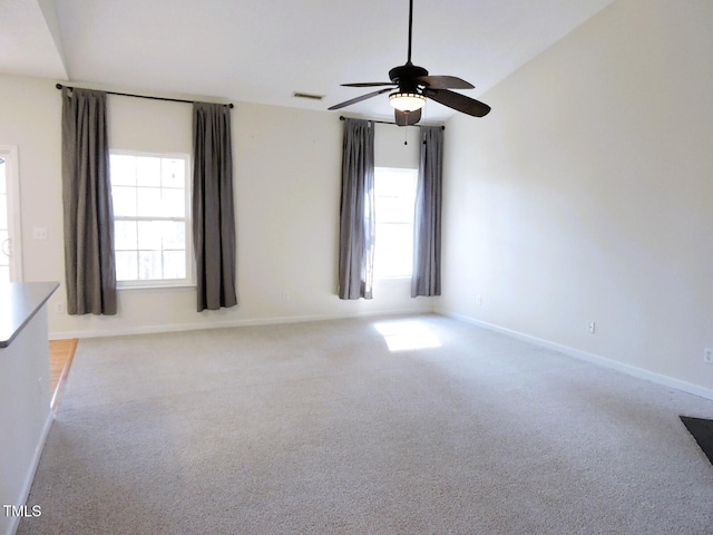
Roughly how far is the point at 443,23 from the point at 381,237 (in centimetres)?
300

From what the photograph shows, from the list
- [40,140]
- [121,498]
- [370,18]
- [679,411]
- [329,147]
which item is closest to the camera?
[121,498]

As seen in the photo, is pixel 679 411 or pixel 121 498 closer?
pixel 121 498

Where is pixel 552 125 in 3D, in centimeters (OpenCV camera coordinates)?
(205, -149, 439)

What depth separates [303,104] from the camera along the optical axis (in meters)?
5.35

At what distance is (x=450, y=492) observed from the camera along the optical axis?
2006 mm

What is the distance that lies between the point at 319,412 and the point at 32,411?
1600mm

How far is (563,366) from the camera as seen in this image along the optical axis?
12.9 feet

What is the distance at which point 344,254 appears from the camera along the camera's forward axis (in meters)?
5.72

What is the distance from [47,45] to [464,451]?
4521 millimetres

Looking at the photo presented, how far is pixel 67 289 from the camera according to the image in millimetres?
4566

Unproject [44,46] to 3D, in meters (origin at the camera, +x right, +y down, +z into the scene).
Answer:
(-2.66, -1.88, 3.57)

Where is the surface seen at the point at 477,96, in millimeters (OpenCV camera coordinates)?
(1574, -2227, 5449)

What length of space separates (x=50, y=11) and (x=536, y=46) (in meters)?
4.41

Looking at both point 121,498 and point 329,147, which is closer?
point 121,498

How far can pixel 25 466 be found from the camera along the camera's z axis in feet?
6.35

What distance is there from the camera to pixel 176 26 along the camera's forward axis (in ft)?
12.0

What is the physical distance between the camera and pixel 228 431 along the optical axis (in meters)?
2.58

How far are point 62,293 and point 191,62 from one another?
2855mm

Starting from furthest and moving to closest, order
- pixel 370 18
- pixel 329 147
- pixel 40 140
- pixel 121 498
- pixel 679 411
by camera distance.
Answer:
pixel 329 147
pixel 40 140
pixel 370 18
pixel 679 411
pixel 121 498

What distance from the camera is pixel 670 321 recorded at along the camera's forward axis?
11.3ft

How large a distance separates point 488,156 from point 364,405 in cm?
371
